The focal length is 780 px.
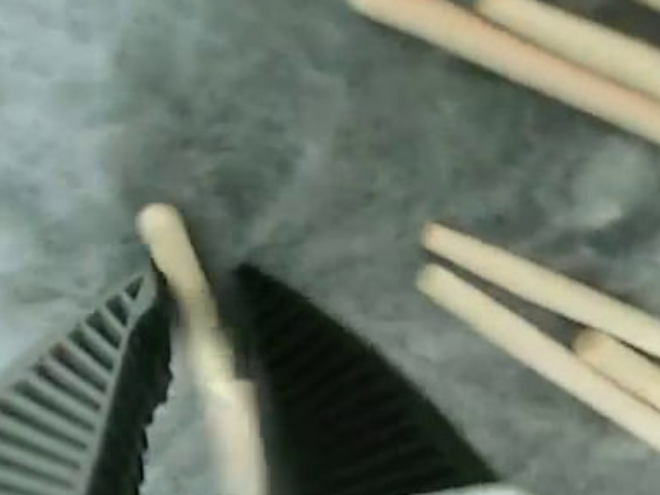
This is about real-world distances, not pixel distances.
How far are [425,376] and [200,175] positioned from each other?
49 mm

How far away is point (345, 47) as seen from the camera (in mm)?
100

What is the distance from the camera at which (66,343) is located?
0.330 ft

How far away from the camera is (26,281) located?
0.361 feet

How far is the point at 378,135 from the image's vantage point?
106 mm

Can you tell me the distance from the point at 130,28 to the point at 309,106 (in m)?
0.025

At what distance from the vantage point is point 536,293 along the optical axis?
11.9 cm

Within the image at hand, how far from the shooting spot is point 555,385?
5.12 inches

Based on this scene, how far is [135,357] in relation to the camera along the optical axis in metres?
0.103

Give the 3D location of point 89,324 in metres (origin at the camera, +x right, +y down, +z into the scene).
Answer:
(-0.032, 0.010, 0.103)

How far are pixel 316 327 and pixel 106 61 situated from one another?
0.147 ft

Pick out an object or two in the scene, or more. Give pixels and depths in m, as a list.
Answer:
- single chopstick (170, 244): 0.109 m

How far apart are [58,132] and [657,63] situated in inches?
3.11

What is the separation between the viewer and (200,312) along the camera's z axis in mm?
113

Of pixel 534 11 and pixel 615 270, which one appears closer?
pixel 534 11

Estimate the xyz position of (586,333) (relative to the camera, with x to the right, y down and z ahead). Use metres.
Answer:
(0.039, 0.013, 0.125)
